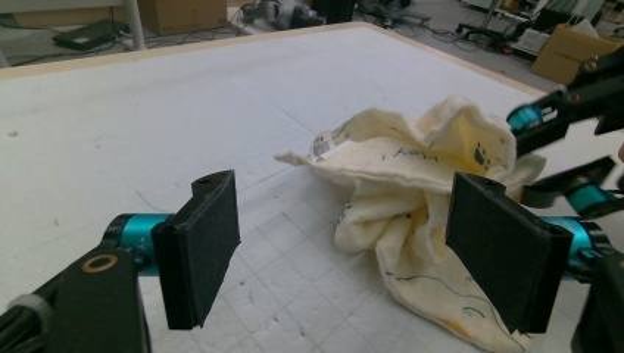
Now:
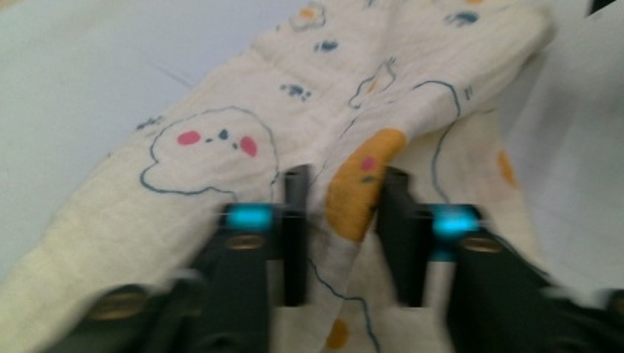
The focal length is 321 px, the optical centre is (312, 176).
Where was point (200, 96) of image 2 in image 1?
[303, 123]
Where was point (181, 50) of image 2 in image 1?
[289, 97]
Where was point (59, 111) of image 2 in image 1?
[210, 110]
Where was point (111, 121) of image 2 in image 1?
[244, 123]
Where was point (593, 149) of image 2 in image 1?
[548, 209]
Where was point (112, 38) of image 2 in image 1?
[243, 80]
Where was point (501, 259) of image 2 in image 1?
on the gripper
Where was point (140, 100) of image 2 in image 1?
[263, 117]
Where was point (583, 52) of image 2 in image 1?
[548, 160]
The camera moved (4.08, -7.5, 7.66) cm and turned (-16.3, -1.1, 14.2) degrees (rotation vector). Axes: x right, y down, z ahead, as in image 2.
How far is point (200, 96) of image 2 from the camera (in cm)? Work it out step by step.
Same point in image 1: (303, 123)
Lens distortion: small
With the camera's turn undone = (303, 123) rotated by (16.3, 1.1, -14.2) degrees = (283, 26)
Parallax in x = 283 − 200 = 83 px
Pixels from centre = 283 − 312 = -29 px
Depth = (focal length × move right − pixels from centre × move ahead) ÷ parallax = (321 × 4.08 − (-29) × 7.66) ÷ 83 = (1309.68 − (-222.14)) ÷ 83 = 1531.82 ÷ 83 = 18.5 cm
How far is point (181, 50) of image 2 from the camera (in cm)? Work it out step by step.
Same point in image 1: (289, 97)
Lens distortion: small
With the camera's turn undone = (289, 97) rotated by (16.3, 1.1, -14.2) degrees = (260, 0)
Parallax in x = 260 − 181 = 79 px
Pixels from centre = 260 − 312 = -52 px
Depth = (focal length × move right − pixels from centre × move ahead) ÷ parallax = (321 × 4.08 − (-52) × 7.66) ÷ 79 = (1309.68 − (-398.32)) ÷ 79 = 1708 ÷ 79 = 21.6 cm
